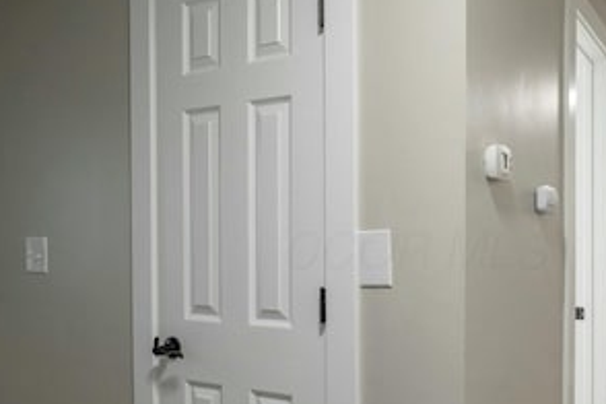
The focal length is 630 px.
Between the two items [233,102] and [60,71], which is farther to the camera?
[60,71]

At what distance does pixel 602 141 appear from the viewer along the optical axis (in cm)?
272

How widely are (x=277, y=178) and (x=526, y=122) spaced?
2.48 ft

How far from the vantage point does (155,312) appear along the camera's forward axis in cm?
213

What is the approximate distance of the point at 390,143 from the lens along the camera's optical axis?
1.59 metres

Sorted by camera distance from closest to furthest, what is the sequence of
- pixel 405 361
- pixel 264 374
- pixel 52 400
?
pixel 405 361, pixel 264 374, pixel 52 400

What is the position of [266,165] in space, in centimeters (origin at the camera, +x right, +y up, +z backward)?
(-9, 10, -184)

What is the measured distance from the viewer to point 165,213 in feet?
6.95

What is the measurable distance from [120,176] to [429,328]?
1264 mm

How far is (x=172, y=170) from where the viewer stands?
2.11 m

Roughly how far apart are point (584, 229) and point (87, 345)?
2.14 metres

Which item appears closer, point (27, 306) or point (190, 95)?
point (190, 95)

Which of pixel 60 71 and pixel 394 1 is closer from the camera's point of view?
pixel 394 1

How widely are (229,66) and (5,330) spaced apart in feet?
5.05

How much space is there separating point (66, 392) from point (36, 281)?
45 centimetres

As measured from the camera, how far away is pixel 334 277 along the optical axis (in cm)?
167

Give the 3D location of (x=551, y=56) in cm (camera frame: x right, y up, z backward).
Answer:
(83, 49, -204)

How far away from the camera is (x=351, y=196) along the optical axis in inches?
64.6

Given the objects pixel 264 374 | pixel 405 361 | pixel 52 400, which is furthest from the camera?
pixel 52 400

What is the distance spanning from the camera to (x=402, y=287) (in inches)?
61.2

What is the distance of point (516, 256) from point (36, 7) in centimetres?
202

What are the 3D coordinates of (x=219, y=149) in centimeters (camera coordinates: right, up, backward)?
(-23, 15, -197)

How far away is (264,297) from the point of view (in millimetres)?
1842
